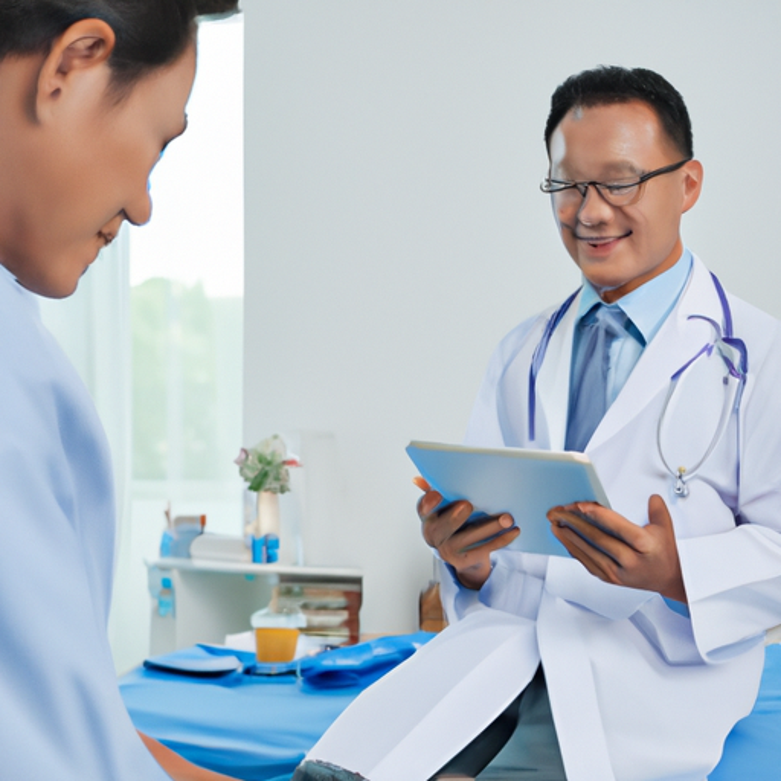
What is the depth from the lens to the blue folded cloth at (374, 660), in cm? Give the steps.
Edges: (298, 669), (433, 636)
Actual span parallel to the image plane ≈ 31.6 cm
Apparent span = sqrt((433 - 298)^2 + (669 - 636)^2) = 139 px
Focal length ≈ 920 px
Distance from the camera = focal length * actual span / apparent span = 920 * 31.6 / 139 = 209.2 cm
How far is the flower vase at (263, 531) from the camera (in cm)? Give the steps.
Edges: (265, 490), (265, 562)
Actual span parallel to the image plane ≈ 23.6 cm
Apparent span = 562 - 490 = 72 px
Distance from the camera = focal length * actual span / apparent span = 920 * 23.6 / 72 = 301.6 cm
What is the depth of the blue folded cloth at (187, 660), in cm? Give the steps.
Edges: (147, 658), (241, 668)
Actual span parallel to the image plane ≈ 22.2 cm
Apparent span = sqrt((241 - 147)^2 + (668 - 658)^2) = 95 px
Distance from the camera = focal length * actual span / apparent span = 920 * 22.2 / 95 = 215.0 cm
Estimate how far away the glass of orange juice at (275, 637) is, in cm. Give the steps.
Edges: (250, 622), (306, 622)
Actual span parallel to the image plane ≈ 13.6 cm
Apparent span = 306 - 250 = 56 px
Distance from the camera = focal length * actual span / apparent span = 920 * 13.6 / 56 = 223.4 cm
